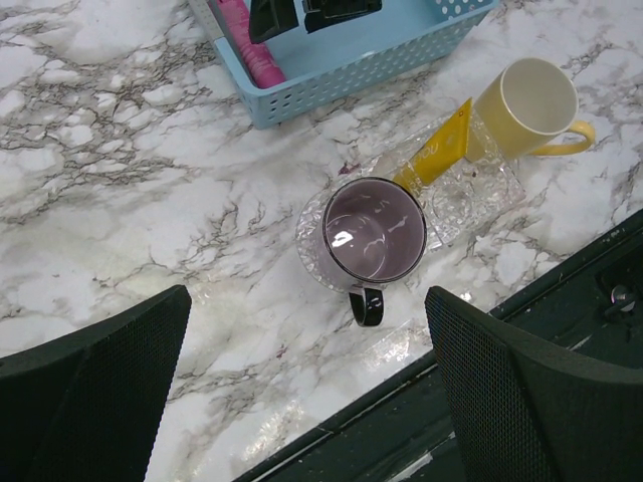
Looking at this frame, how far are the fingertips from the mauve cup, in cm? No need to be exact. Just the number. 26
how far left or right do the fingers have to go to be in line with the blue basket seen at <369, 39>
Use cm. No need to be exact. 6 right
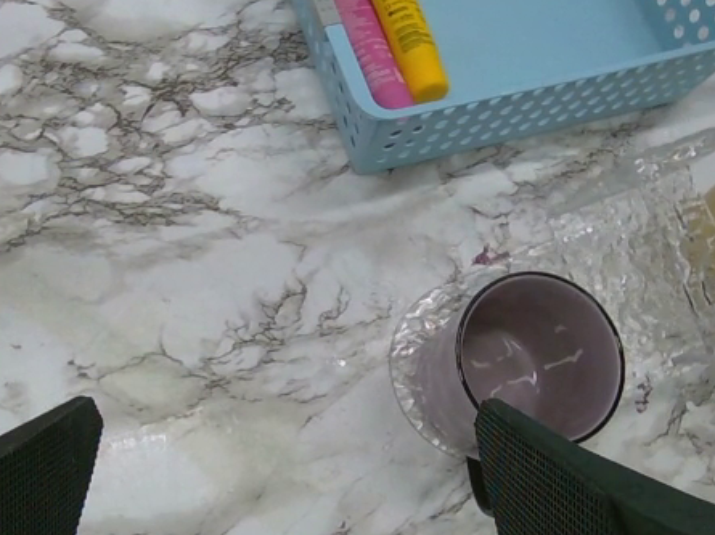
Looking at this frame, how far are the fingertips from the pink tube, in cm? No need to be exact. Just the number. 32
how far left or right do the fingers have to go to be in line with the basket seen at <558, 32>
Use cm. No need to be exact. 19 right
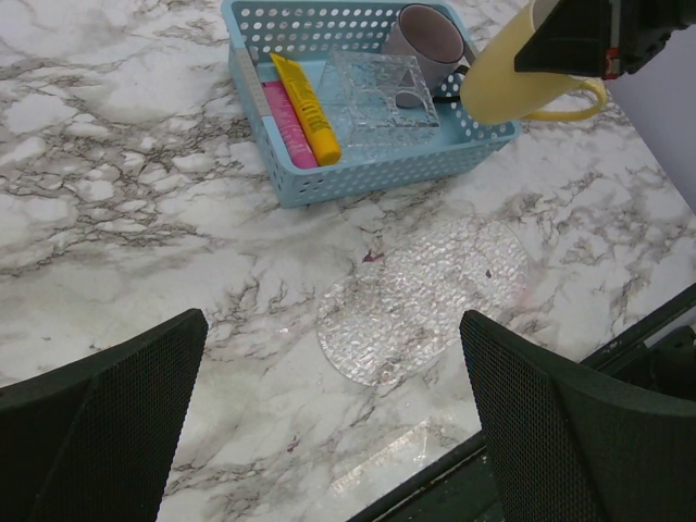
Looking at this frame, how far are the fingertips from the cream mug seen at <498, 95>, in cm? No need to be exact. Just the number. 33
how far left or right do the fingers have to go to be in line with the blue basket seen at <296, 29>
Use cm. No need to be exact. 6 left
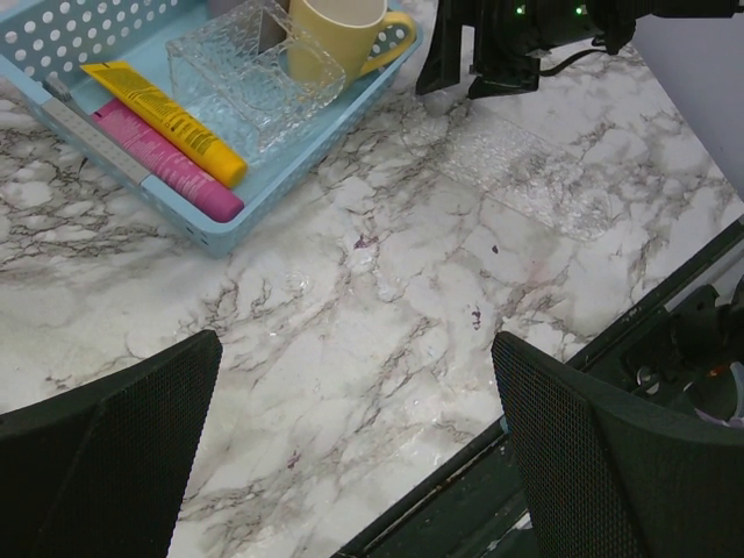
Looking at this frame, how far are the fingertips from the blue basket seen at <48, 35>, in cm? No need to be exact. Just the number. 36
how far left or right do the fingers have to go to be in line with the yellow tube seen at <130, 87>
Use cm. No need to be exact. 20 left
